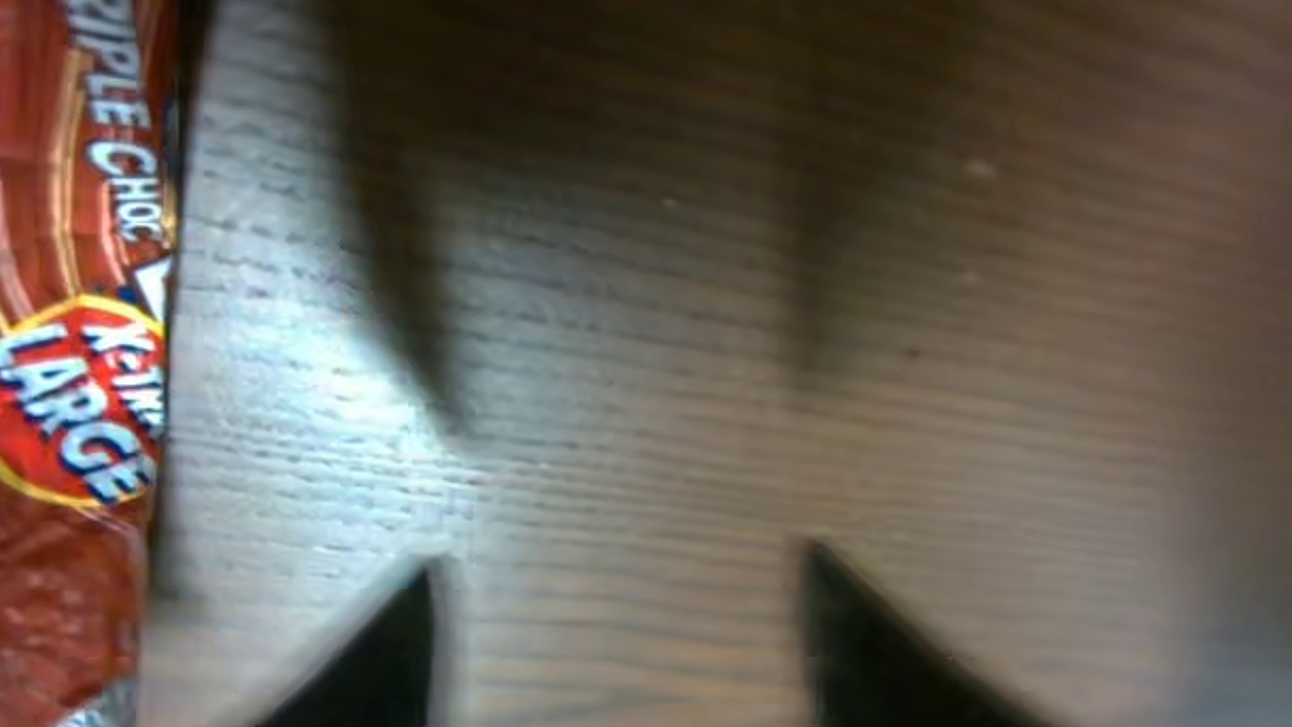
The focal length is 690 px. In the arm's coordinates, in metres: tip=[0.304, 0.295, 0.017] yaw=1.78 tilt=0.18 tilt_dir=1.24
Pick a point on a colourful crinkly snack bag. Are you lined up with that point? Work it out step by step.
Colourful crinkly snack bag: at (52, 43)
Going straight down, the gripper lands at: (581, 482)
Offset right in the image ≈ -0.054 m
Offset up in the image ≈ 0.070 m
Image right, in the arm's axes = (cos(yaw), sin(yaw)) = (cos(1.78), sin(1.78)) = (-0.208, 0.978)
Image up, in the arm's axes = (-sin(yaw), cos(yaw)) = (-0.978, -0.208)
Move = offset right · image right + offset up · image up = -0.054 · (-0.208, 0.978) + 0.070 · (-0.978, -0.208) = (-0.057, -0.067) m
Target = tip + move = (0.304, 0.295) + (-0.057, -0.067) = (0.247, 0.228) m
Length of the move = √((-0.057)² + (-0.067)²) = 0.088 m
Lined up (within 0.02 m)? 0.088 ≥ 0.02, so no
